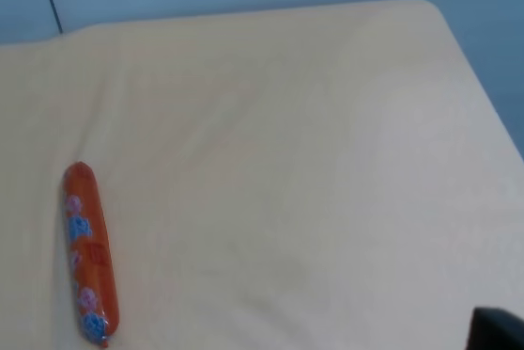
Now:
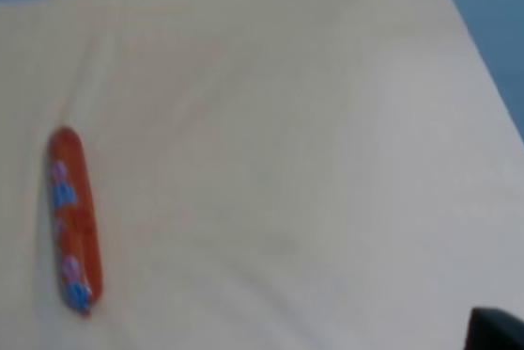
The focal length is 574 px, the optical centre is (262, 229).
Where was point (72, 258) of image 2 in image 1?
[89, 290]
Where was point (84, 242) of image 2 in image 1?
[100, 274]
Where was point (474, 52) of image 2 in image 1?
[475, 79]
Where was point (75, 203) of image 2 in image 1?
[90, 236]
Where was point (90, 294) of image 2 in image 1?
[107, 325]
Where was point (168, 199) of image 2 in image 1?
[181, 230]
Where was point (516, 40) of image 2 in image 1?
[516, 67]
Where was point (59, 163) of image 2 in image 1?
[74, 197]
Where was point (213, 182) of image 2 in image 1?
[224, 211]
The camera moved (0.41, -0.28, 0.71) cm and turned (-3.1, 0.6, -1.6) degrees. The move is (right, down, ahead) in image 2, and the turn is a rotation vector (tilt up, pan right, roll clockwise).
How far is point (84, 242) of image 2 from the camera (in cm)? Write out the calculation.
Same point in image 1: (100, 274)
Lens distortion: small
With the camera's turn undone = (100, 274) rotated by (3.1, -0.6, 1.6) degrees = (93, 238)
Parallax in x = 93 − 84 = 9 px, too small to triangulate
Depth by eye ≈ 39.7 cm
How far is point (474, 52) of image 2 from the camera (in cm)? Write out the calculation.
Same point in image 1: (475, 79)
Lens distortion: small
With the camera's turn undone = (475, 79) rotated by (3.1, -0.6, 1.6) degrees = (476, 52)
Parallax in x = 476 − 474 = 2 px, too small to triangulate
Depth by eye ≈ 55.6 cm
